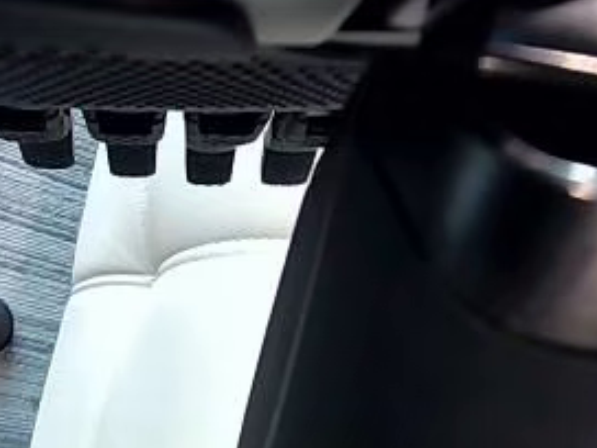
I want to know how far the surface at 578,258 is from the camera. Give it in m.
Roughly 0.048 m
I want to know how far the surface at 110,277 is from the camera. Give it in m.
Roughly 0.458 m
I want to know how far the surface at 104,220 is from the camera. Give it in m.
Roughly 0.506 m
I want to know how far the surface at 224,93 is from the camera. Give it in m.
Roughly 0.072 m
I want to know how far the surface at 306,424 is from the camera. Give it in m.
Roughly 0.061 m
I want to know how far the surface at 251,29 is from the camera. Give it in m.
Roughly 0.055 m
please estimate depth for the surface at 231,277
Give it in m.
Roughly 0.351 m
